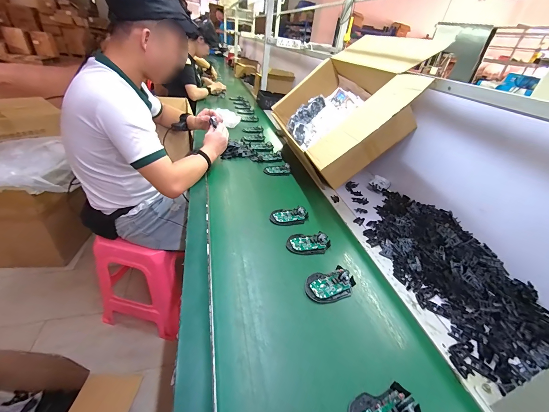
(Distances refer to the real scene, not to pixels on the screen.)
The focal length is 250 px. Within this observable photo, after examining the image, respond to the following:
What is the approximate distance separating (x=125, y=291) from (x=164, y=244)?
59.6cm

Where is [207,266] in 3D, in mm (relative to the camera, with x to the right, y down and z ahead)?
(-146, 134, 550)

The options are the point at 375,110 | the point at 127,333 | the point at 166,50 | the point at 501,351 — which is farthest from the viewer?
the point at 127,333

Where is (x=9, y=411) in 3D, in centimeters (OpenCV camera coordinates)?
(-89.4, 69.3, 86.4)

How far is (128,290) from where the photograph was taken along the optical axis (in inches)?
51.37

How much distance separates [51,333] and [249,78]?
2423 mm

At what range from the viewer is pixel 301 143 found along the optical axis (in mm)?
1093

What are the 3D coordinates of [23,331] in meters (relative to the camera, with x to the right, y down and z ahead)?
(-1.092, 0.546, 1.115)

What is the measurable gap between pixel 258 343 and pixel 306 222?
37.5cm

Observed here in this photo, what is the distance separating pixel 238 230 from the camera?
0.65 meters

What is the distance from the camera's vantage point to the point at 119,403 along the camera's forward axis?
2.452 ft

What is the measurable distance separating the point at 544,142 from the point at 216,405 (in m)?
0.87

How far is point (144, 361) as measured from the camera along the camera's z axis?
3.182 feet

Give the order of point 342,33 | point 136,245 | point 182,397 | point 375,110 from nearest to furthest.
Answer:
point 182,397
point 375,110
point 136,245
point 342,33

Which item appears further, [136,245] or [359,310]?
[136,245]

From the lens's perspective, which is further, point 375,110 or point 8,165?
point 8,165

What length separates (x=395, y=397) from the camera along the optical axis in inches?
14.39

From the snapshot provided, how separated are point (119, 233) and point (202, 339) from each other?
647mm

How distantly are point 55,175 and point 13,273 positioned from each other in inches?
23.46

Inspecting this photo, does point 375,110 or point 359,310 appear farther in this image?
point 375,110

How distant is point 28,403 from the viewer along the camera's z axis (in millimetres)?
872

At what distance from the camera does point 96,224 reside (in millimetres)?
895

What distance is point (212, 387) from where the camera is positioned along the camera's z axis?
0.37m
